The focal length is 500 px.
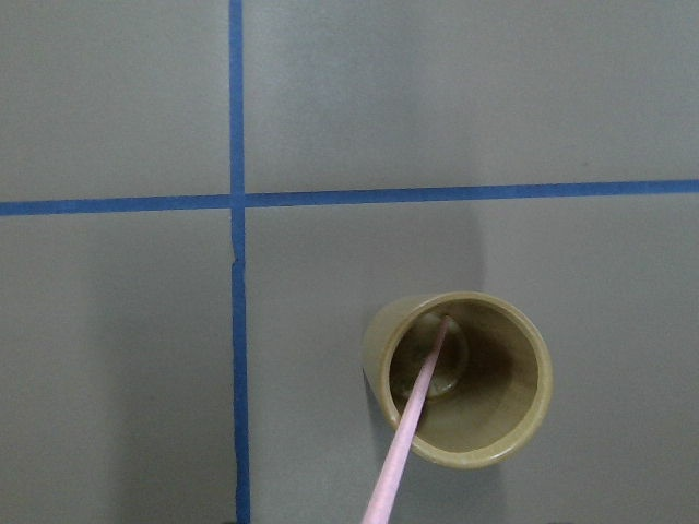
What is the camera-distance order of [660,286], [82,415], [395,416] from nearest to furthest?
[395,416], [82,415], [660,286]

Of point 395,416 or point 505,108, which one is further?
point 505,108

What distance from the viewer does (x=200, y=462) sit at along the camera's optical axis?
13.99 inches

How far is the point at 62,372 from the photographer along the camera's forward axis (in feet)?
1.17

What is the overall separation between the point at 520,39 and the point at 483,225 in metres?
0.15

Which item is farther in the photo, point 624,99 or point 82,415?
point 624,99

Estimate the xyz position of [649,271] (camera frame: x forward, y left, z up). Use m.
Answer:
(0.378, -0.224, -0.008)

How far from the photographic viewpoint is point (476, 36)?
385 millimetres

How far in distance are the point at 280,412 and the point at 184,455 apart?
0.07 meters

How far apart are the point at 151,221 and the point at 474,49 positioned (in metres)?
0.27

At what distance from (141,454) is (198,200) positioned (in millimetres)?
184

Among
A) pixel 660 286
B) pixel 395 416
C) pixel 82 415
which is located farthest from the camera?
pixel 660 286

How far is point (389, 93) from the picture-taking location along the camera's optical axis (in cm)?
37.9

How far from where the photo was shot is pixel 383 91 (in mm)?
379

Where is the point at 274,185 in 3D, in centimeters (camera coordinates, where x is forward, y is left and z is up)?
(37.1, 5.6, 5.5)

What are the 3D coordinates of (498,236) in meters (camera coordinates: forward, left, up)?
(0.375, -0.110, 0.018)

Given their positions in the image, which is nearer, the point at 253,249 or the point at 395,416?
the point at 395,416

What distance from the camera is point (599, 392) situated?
370 mm

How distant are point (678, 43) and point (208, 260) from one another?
0.40m

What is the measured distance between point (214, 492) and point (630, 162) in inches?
15.38

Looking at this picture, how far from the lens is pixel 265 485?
1.169 ft

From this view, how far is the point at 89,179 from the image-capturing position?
366 millimetres

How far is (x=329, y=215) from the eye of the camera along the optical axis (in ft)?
1.22
